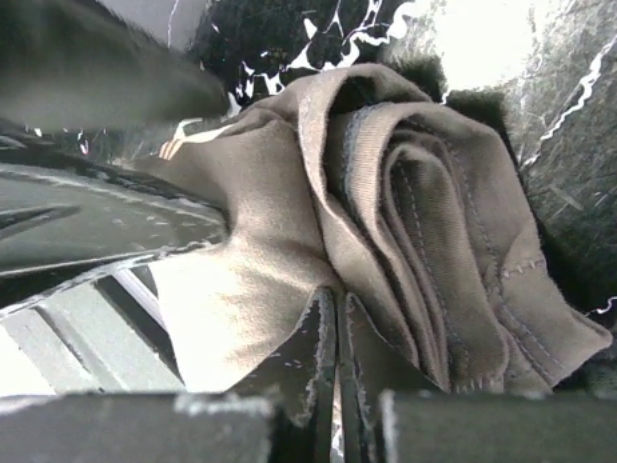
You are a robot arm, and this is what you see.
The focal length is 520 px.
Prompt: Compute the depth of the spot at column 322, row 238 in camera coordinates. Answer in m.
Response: Depth: 0.130m.

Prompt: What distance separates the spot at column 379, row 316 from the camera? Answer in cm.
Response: 11.9cm or so.

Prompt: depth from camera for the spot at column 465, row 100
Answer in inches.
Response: The camera is 4.6in from the spot at column 465, row 100.

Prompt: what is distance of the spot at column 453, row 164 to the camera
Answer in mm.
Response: Close to 118mm.

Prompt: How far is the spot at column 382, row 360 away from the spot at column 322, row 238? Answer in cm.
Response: 4.4cm

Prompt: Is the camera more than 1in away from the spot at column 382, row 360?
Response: Yes

